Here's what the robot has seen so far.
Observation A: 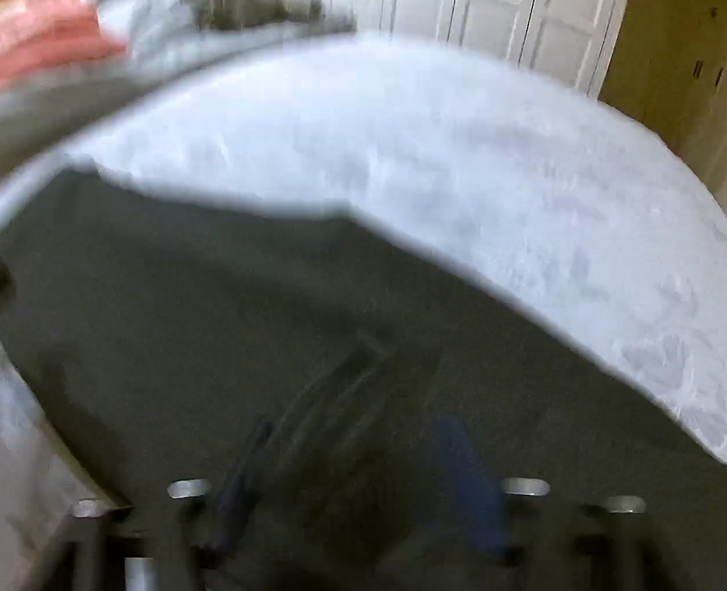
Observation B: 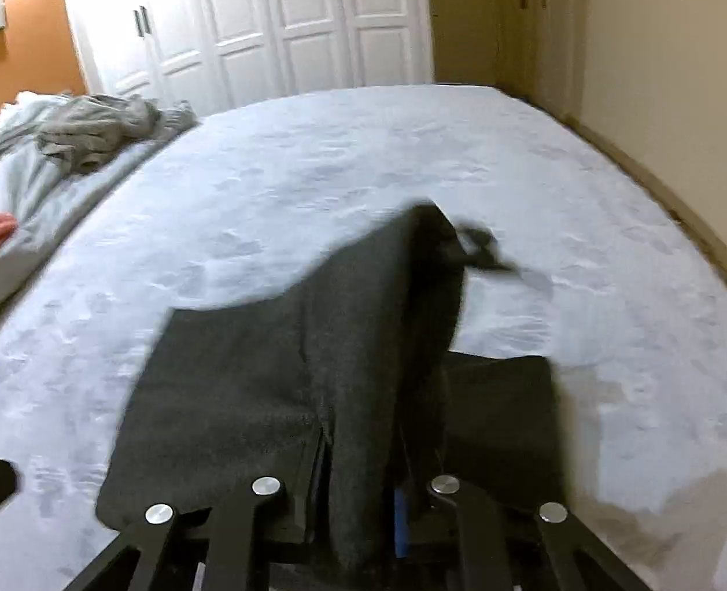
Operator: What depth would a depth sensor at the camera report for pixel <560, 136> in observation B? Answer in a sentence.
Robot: It's about 73 cm away.
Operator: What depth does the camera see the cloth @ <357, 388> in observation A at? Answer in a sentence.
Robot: Its depth is about 17 cm.
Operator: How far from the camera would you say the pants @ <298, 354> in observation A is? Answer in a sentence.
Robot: I'd estimate 18 cm.
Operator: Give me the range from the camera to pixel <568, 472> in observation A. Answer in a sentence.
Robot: That's 14 cm.
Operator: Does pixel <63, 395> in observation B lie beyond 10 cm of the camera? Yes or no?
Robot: yes
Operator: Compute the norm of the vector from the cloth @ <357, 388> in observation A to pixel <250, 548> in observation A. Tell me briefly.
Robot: Around 9 cm.
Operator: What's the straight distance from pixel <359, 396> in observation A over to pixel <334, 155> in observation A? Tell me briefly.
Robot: Looks like 26 cm.
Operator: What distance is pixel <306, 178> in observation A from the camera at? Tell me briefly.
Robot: Maybe 31 cm.
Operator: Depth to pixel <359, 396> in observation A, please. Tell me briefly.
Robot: Somewhere near 17 cm.
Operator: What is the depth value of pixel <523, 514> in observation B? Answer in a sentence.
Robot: It's about 7 cm away.
